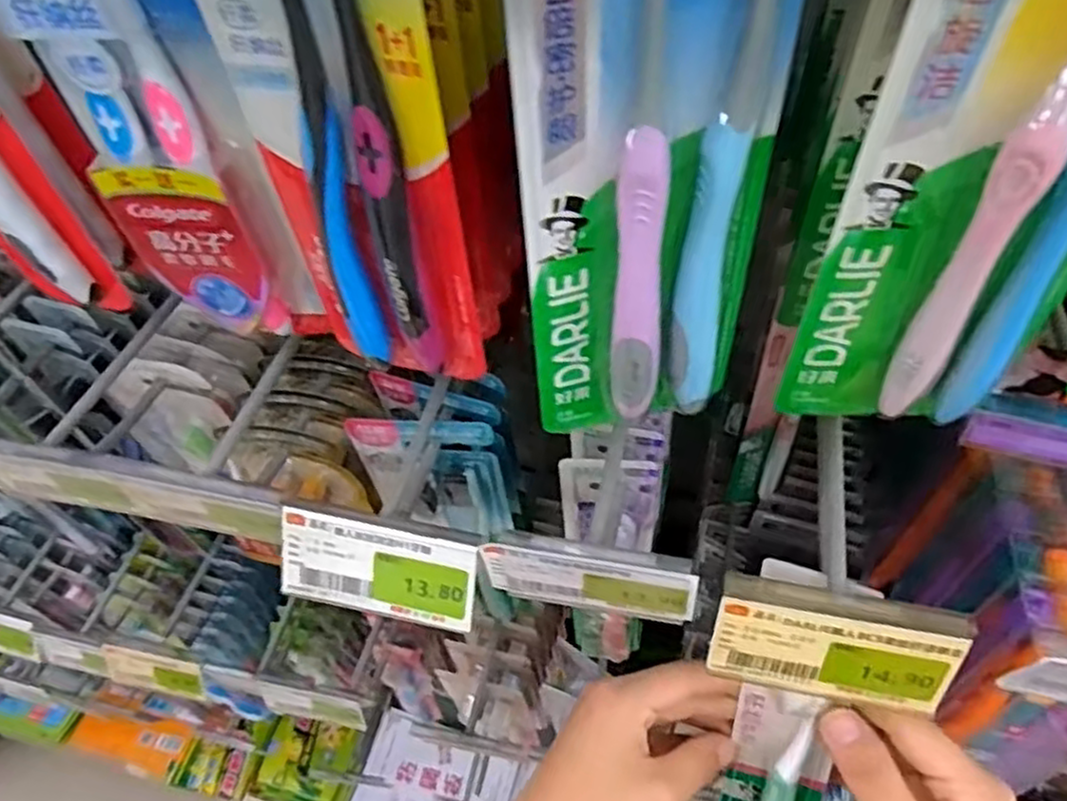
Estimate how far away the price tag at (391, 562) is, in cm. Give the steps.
Edges: (281, 548), (475, 590)
True span ≈ 7.9 cm
Span in the image = √((475 − 281)² + (590 − 548)²) = 198 px
Focal length ≈ 740 px
Distance from the camera = focal length × true span ÷ span in the image = 740 × 7.9 ÷ 198 = 29.5 cm
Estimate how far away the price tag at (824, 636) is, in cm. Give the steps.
Edges: (715, 622), (960, 668)
True span ≈ 8.8 cm
Span in the image = √((960 − 715)² + (668 − 622)²) = 249 px
Distance from the camera = focal length × true span ÷ span in the image = 740 × 8.8 ÷ 249 = 26.2 cm
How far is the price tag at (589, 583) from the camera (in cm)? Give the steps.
Edges: (483, 566), (695, 601)
True span ≈ 8.2 cm
Span in the image = √((695 − 483)² + (601 − 566)²) = 215 px
Distance from the camera = focal length × true span ÷ span in the image = 740 × 8.2 ÷ 215 = 28.2 cm
